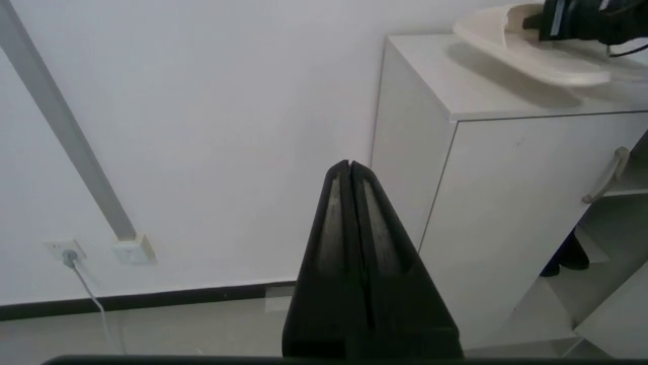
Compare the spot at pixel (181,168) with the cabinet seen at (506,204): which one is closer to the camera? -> cabinet seen at (506,204)
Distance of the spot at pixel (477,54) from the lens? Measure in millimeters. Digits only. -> 435
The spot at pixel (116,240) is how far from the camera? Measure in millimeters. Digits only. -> 721
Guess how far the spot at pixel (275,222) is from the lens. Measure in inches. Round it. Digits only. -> 30
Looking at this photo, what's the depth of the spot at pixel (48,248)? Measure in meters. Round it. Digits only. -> 0.73
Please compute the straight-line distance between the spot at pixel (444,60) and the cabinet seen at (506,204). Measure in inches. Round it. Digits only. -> 8
